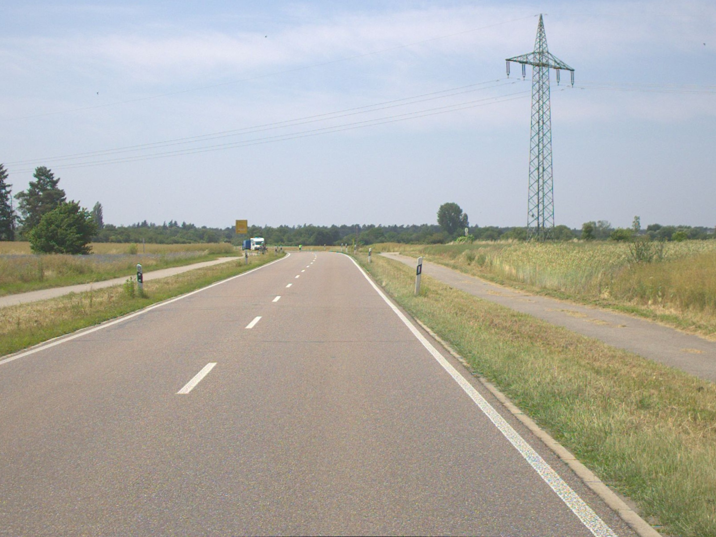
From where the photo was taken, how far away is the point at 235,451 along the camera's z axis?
36.5 feet

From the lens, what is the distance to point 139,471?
33.0ft

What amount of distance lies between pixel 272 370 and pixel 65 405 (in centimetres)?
399

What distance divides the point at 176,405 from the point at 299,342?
8.91 m

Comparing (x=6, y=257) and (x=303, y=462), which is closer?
(x=303, y=462)

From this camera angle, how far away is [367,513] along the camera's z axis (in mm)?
8551

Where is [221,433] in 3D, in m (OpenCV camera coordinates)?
(-1.07, 1.29, 12.00)

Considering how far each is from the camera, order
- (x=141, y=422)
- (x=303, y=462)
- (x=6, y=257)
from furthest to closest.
(x=6, y=257) > (x=141, y=422) > (x=303, y=462)

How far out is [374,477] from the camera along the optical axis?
991 centimetres

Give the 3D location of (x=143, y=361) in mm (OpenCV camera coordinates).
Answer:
(-2693, 1163, 19244)

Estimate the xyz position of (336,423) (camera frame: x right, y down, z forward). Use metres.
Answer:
(-0.18, 1.29, 12.87)

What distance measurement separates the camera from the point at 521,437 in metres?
11.9

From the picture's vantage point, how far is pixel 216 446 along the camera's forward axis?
11304 millimetres

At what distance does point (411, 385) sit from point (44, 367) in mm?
4902

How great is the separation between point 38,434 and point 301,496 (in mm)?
3489

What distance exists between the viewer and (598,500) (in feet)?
30.0

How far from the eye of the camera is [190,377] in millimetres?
16879

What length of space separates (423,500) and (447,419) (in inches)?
162

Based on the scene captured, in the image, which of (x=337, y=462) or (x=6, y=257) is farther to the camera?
(x=6, y=257)

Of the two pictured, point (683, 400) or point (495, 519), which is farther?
point (683, 400)

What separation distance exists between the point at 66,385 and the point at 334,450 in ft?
19.0

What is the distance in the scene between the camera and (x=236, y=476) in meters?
9.95

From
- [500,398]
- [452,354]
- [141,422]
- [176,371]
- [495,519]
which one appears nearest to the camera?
[495,519]
